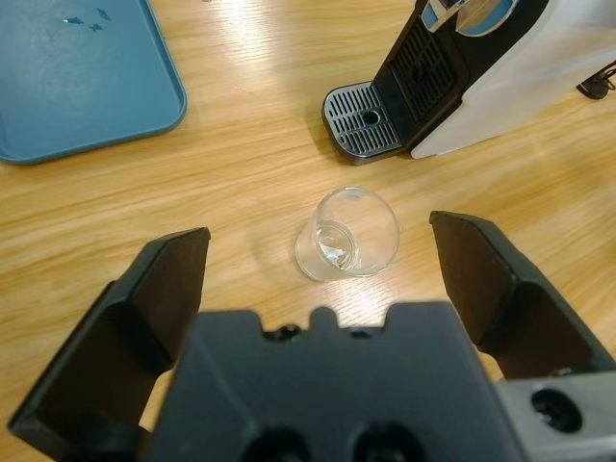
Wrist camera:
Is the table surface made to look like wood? Yes, the table has a light wood-grain surface.
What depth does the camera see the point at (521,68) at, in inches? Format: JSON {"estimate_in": 8.5}
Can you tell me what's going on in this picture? A gripper with two dark fingers is held above a wooden table with a clear glass between them, a blue tray to the upper left, and a black and white machine with a drip grate to the upper right.
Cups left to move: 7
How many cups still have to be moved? There are 7 cups left to move.
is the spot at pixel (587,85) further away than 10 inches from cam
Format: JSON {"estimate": true}
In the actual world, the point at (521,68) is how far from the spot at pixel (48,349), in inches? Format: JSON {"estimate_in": 16.7}
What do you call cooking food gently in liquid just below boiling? Simmering
